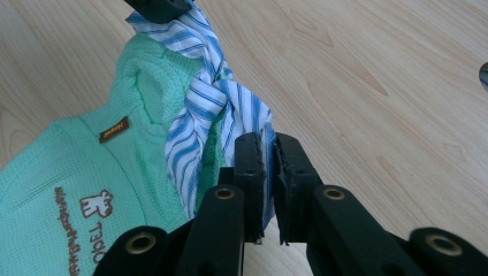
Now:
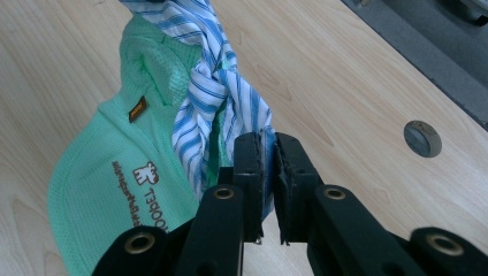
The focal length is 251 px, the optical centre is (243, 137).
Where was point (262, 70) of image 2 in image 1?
[297, 15]
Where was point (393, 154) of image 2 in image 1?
[466, 102]
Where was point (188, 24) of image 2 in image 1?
moved
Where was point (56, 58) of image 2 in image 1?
[70, 18]
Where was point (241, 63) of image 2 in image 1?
[271, 10]
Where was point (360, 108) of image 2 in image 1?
[419, 51]
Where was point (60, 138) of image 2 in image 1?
[78, 101]
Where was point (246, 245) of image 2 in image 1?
hidden
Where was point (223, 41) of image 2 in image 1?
moved
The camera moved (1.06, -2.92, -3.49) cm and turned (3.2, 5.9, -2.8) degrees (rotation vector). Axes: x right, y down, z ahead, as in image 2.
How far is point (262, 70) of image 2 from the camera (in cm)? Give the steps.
In image 1: (297, 15)
Lens distortion: small
With the camera's turn undone = (297, 15) rotated by (-3.2, -5.9, 2.8) degrees = (275, 36)
Parallax in y = 36 - 70 = -34 px
Pixels from centre = 36 - 137 = -101 px
Depth = (focal length * move down - pixels from centre * move ahead) / parallax = (251 * (-2.92) - (-101) * (-3.49)) / (-34) = (-732.92 - 352.49) / (-34) = -1085.41 / (-34) = 31.9 cm
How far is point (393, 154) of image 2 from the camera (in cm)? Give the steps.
In image 1: (466, 102)
Lens distortion: small
With the camera's turn undone = (466, 102) rotated by (-3.2, -5.9, 2.8) degrees = (424, 128)
Parallax in x = 424 - 393 = 31 px
Pixels from centre = 424 - 243 = 181 px
Depth = (focal length * move right - pixels from centre * move ahead) / parallax = (251 * 1.06 - 181 * (-3.49)) / 31 = (266.06 - (-631.69)) / 31 = 897.75 / 31 = 29.0 cm
